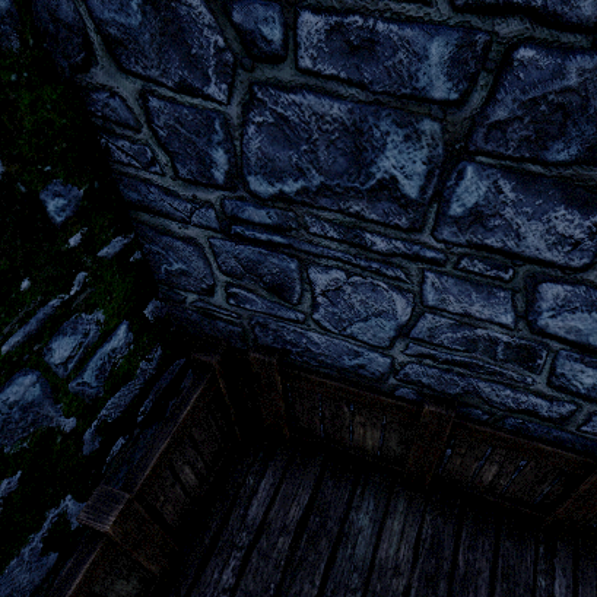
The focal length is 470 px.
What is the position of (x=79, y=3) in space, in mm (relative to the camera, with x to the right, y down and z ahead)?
(-694, -959, 1631)

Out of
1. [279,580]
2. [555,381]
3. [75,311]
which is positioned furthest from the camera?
[279,580]

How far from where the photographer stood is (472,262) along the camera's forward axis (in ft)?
5.57

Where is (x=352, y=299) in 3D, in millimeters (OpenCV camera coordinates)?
(260, 5, 2133)

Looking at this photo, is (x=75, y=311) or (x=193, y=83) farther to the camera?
(x=75, y=311)

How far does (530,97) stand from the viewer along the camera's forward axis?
3.99 feet

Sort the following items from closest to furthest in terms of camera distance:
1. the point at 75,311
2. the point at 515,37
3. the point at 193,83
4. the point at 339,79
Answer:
the point at 515,37, the point at 339,79, the point at 193,83, the point at 75,311

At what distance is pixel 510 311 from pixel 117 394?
6.66ft

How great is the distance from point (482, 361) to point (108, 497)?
1815 millimetres

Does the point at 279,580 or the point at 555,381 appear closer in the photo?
the point at 555,381

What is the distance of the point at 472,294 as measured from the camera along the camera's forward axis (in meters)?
1.81

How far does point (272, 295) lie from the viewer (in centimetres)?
235

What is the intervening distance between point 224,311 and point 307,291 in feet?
2.01

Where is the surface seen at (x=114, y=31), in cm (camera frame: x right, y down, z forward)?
(-59, -89, 165)

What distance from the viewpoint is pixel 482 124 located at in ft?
4.36

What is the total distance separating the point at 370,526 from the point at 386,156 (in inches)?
99.0

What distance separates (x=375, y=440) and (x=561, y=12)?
101 inches

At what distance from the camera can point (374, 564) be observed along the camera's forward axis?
2.93 m

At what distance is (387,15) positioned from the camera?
1239mm

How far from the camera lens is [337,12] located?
129 cm

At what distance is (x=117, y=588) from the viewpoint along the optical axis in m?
2.55

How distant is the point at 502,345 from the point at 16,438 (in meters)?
2.07

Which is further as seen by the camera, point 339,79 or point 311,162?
point 311,162
